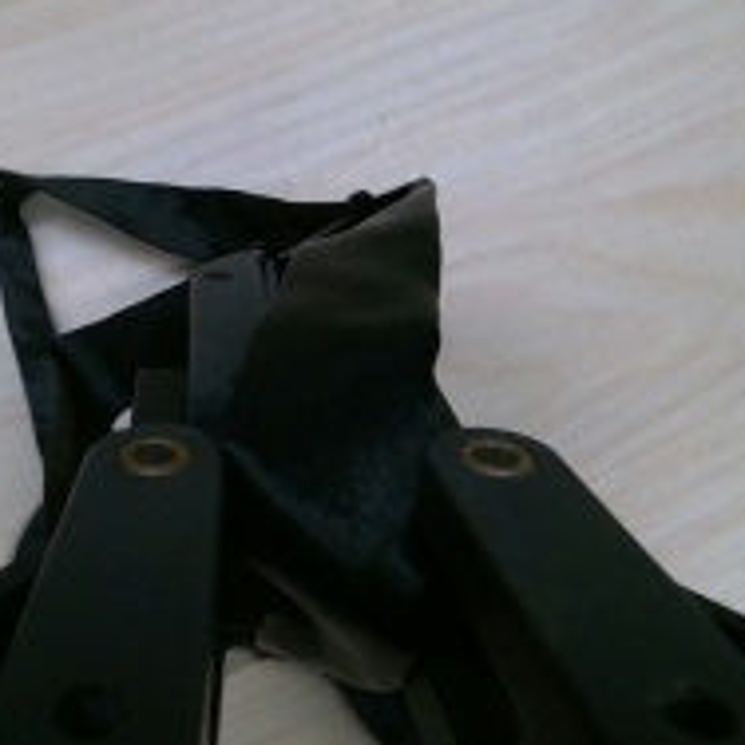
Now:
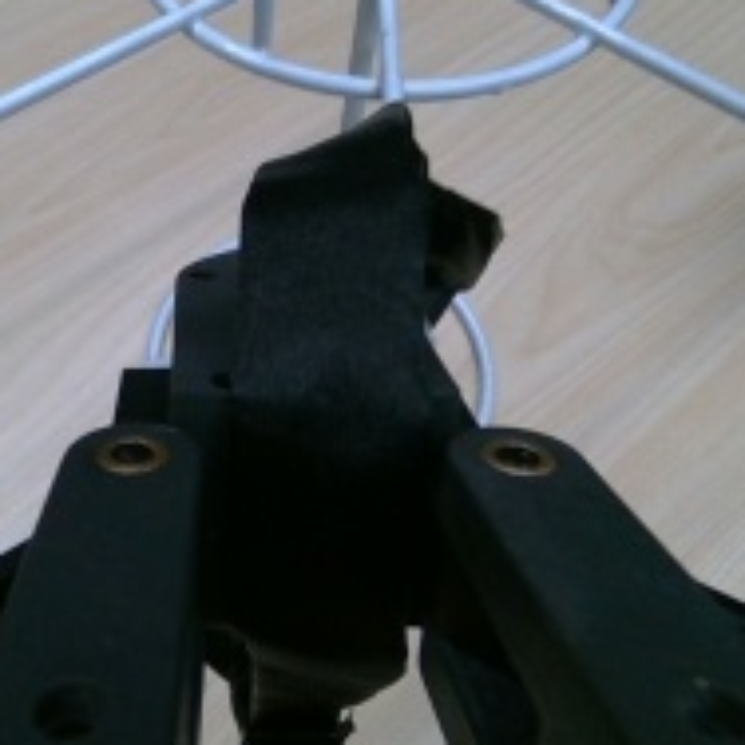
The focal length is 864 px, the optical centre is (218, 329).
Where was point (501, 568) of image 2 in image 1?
on the gripper
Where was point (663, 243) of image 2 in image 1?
out of view
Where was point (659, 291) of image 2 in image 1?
out of view
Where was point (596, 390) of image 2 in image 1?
out of view
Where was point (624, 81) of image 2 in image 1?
out of view
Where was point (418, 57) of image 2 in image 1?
out of view
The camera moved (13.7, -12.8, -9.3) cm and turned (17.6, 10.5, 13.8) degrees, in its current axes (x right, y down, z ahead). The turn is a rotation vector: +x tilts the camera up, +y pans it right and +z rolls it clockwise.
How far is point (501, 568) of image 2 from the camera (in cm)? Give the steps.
Same point in image 1: it moves with the camera, so can't triangulate
Estimated depth ≈ 6.7 cm
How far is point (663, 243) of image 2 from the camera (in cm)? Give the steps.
Same point in image 1: out of view, so can't triangulate
Estimated depth ≈ 38.1 cm
